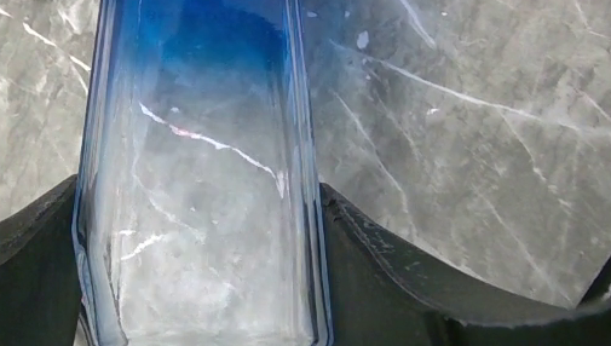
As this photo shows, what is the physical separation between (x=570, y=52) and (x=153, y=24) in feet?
0.61

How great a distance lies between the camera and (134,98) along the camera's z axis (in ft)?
0.43

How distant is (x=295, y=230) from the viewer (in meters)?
0.12

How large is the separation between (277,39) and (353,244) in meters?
0.07

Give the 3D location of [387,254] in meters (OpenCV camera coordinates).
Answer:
(0.014, 0.014, 0.097)

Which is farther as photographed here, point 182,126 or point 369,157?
point 369,157

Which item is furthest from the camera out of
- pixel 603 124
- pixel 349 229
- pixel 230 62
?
pixel 603 124

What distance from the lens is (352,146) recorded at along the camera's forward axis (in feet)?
0.83

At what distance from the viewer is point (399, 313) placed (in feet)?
0.26

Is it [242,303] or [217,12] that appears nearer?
[242,303]

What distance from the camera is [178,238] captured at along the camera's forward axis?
120 millimetres

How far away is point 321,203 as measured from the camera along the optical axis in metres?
0.13

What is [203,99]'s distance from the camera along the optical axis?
0.13 meters

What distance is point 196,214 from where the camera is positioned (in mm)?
123

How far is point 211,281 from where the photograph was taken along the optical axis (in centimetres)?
11.8

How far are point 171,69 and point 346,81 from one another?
0.436 ft

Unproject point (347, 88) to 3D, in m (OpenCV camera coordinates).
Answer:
(0.020, -0.041, 0.255)

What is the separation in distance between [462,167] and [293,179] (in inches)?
5.36

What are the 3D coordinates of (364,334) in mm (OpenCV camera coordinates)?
(10, 29, 98)

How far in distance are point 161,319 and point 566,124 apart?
196mm

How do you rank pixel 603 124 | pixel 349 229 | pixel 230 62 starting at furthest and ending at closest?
pixel 603 124
pixel 230 62
pixel 349 229

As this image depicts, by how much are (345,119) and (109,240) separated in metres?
0.16
